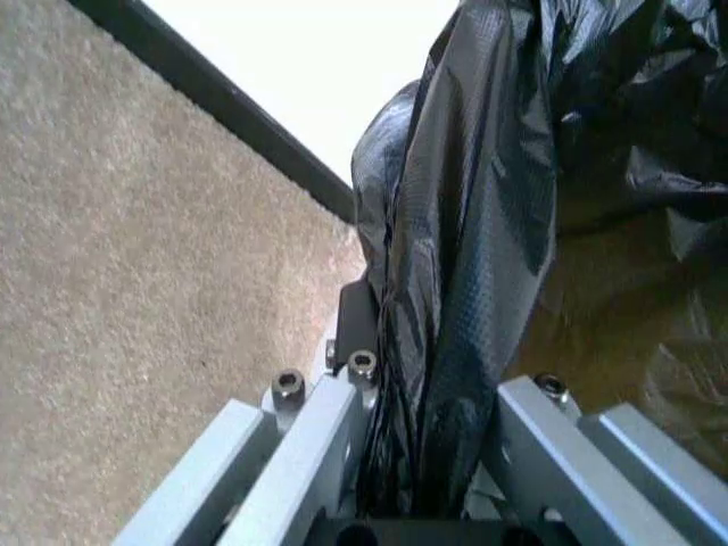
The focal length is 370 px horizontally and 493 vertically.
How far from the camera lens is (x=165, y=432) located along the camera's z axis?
35.1 centimetres

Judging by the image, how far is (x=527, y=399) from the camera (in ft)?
0.261

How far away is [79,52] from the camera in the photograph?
33.5 cm

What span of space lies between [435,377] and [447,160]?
0.040m

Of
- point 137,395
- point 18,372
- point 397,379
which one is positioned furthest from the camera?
point 137,395

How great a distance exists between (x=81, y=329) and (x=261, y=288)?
0.187 m

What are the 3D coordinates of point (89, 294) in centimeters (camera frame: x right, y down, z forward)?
(-23.9, 1.2, 31.9)

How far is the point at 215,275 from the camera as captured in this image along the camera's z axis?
413mm

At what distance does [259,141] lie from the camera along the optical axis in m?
0.459

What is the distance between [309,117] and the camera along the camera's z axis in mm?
431

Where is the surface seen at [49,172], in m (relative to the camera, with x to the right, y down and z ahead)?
(-0.265, -0.066, 0.309)

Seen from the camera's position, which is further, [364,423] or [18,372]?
[18,372]

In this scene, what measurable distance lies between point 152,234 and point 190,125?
106mm

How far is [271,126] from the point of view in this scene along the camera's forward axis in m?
0.441

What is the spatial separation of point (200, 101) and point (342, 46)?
176 millimetres

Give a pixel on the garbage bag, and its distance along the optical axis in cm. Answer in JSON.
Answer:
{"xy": [478, 261], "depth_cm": 8.4}

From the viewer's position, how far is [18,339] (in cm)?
28.0

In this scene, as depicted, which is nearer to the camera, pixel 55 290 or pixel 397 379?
pixel 397 379
